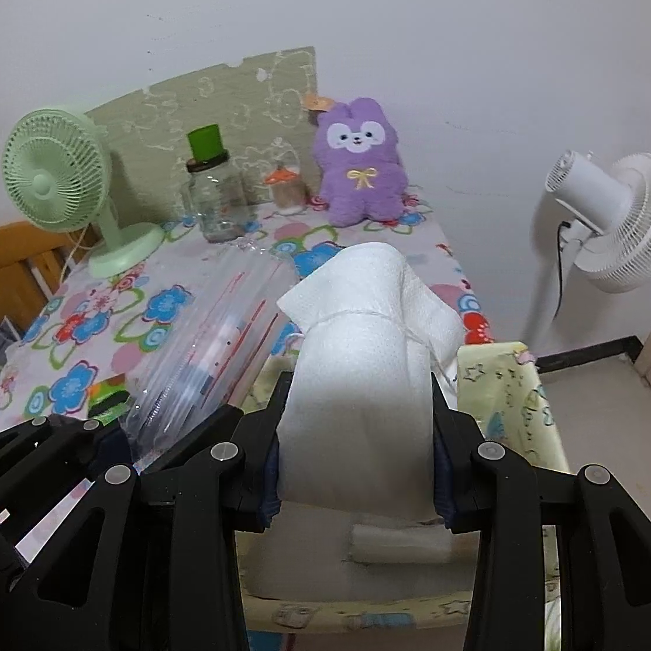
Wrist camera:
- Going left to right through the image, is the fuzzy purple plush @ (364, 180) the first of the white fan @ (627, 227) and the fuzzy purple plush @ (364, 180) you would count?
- yes
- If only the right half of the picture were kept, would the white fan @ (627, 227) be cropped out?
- no
